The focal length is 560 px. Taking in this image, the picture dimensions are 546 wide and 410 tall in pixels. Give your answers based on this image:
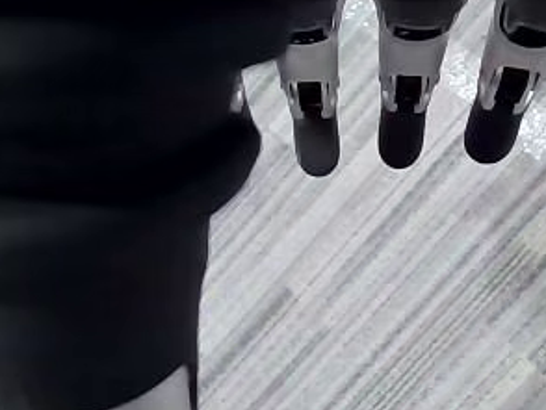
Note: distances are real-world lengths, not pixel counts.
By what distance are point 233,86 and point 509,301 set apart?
22.27 inches

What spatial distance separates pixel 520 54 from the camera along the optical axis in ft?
0.40

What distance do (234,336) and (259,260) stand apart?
10.2 cm

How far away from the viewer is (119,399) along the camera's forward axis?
0.07m

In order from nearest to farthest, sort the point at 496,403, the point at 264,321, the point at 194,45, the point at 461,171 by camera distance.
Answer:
1. the point at 194,45
2. the point at 496,403
3. the point at 461,171
4. the point at 264,321

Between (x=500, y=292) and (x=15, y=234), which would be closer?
(x=15, y=234)

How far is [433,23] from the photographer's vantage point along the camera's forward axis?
126mm

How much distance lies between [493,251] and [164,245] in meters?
0.57

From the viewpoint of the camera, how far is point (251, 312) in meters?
0.71

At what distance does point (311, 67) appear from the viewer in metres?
0.15

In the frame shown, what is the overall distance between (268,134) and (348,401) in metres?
0.37

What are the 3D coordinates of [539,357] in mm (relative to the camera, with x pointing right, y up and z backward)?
(268, -154, -526)

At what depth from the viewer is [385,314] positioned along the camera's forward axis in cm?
62.4

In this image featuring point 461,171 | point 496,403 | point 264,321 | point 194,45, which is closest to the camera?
point 194,45

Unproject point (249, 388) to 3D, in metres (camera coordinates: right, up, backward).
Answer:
(-0.029, -0.227, -0.687)

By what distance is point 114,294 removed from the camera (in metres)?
0.06

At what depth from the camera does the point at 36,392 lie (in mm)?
66

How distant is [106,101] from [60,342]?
2.7cm

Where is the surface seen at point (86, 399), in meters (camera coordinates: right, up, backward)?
(-0.021, -0.023, -0.067)

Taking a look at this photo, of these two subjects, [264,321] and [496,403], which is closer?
[496,403]

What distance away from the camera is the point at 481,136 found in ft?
0.53

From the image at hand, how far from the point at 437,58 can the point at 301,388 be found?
0.57 meters

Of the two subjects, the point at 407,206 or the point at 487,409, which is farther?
the point at 407,206
